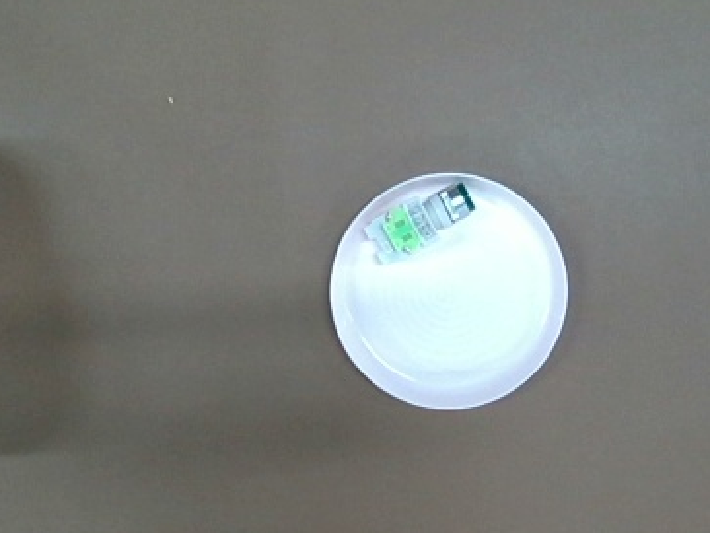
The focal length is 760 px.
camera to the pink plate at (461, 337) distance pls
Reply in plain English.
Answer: The pink plate at (461, 337) has a depth from the camera of 60 cm.
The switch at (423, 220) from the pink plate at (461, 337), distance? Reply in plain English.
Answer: Straight-line distance, the switch at (423, 220) to the pink plate at (461, 337): 10 cm.
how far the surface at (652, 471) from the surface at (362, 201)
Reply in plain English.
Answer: A straight line from the surface at (652, 471) to the surface at (362, 201) would be 33 cm long.
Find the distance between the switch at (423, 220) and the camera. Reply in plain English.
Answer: The distance from the camera to the switch at (423, 220) comes out to 57 cm.
